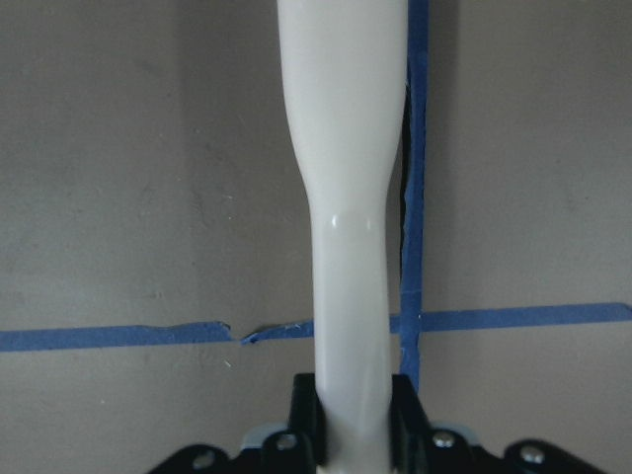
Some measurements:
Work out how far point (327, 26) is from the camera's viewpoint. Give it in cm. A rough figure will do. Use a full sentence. Point (327, 26) lies at roughly 13 centimetres from the camera.
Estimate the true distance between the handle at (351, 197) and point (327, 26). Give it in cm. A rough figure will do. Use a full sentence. The straight-line distance between the handle at (351, 197) and point (327, 26) is 5 centimetres.
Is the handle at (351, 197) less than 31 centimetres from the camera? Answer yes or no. yes
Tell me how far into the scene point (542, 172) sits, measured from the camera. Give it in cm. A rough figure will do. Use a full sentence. Relative to the camera, point (542, 172) sits at a depth of 20 centimetres.
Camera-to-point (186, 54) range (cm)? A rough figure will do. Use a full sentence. By my estimate, point (186, 54) is 18 centimetres from the camera.
